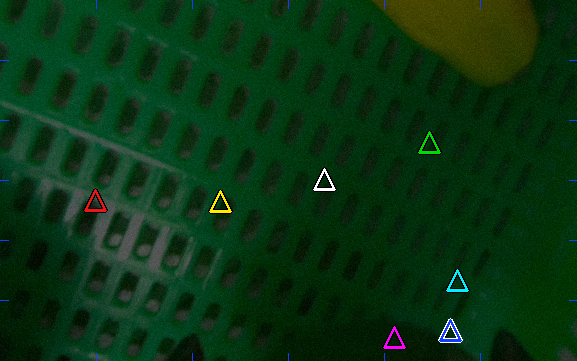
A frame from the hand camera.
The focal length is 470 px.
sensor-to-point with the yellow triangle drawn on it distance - 4.3 inches
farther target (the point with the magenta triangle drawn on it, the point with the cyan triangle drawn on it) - the point with the cyan triangle drawn on it
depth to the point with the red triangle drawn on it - 4.2 inches
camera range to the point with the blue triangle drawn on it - 4.9 inches
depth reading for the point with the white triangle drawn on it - 4.3 inches
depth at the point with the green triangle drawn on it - 4.2 inches
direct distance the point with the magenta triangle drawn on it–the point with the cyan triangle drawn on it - 1.9 inches
